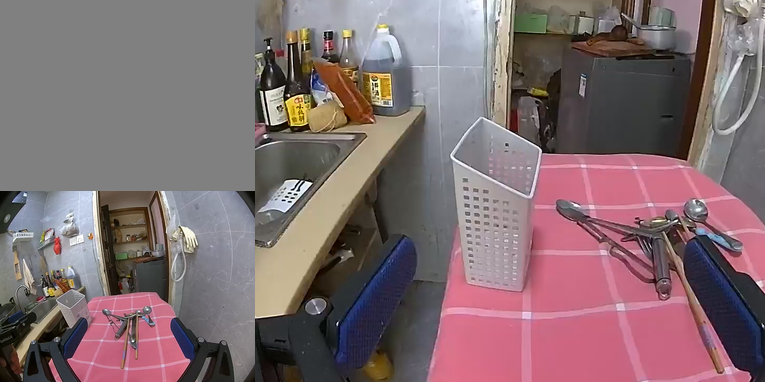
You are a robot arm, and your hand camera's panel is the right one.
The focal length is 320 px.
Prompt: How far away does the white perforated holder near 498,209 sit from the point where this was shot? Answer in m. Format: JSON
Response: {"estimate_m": 0.301}

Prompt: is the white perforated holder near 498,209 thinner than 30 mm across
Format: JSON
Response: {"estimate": false}

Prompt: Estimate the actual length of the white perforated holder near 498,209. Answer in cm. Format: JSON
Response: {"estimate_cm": 19.6}

